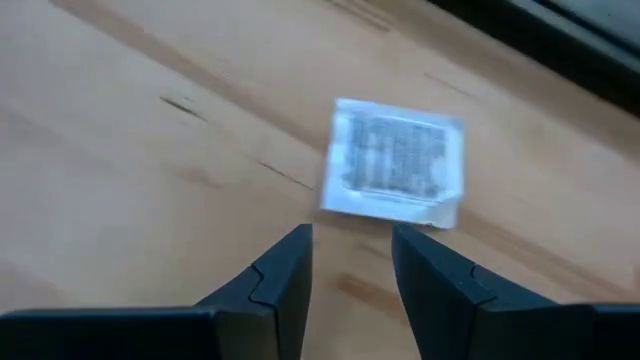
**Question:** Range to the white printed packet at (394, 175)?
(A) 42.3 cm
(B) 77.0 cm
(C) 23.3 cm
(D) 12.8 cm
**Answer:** (D)

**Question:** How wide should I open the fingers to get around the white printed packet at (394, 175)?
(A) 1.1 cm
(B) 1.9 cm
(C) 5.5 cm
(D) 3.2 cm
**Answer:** (C)

